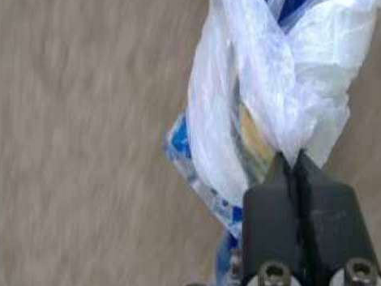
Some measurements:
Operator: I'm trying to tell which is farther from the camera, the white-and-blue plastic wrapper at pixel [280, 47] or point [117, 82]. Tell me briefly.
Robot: I'd go with point [117, 82].
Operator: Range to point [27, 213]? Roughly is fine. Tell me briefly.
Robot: I'd say 22 centimeters.
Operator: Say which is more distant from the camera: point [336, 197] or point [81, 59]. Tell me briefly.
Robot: Point [81, 59] is the farther one.
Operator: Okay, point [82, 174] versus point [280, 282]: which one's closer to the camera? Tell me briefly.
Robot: Point [280, 282] is closer.
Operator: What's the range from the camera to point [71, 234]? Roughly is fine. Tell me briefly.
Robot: It's about 21 centimeters away.
